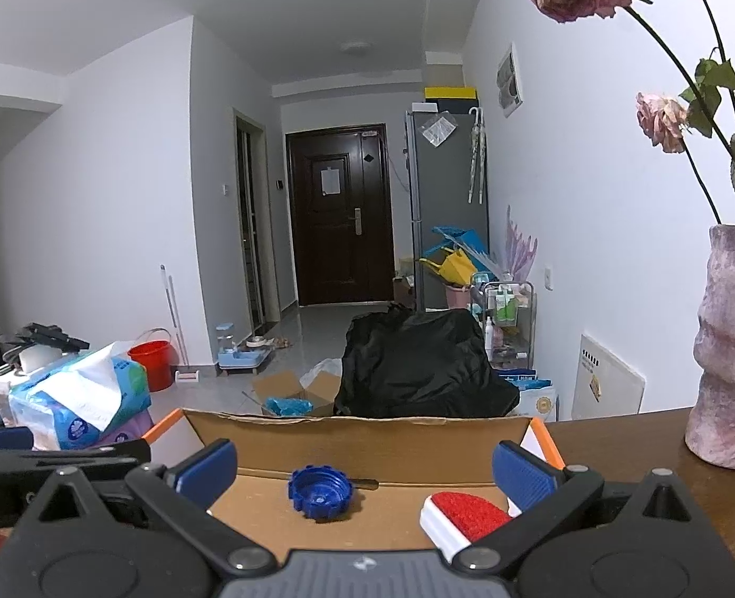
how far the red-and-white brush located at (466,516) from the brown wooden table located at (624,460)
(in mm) 218 millimeters
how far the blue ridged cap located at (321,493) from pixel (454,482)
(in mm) 116 millimeters
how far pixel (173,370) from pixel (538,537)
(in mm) 2929 millimeters
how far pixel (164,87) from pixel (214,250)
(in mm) 1302 millimeters
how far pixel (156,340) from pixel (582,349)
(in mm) 2641 millimeters
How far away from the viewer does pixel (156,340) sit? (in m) 2.550 meters
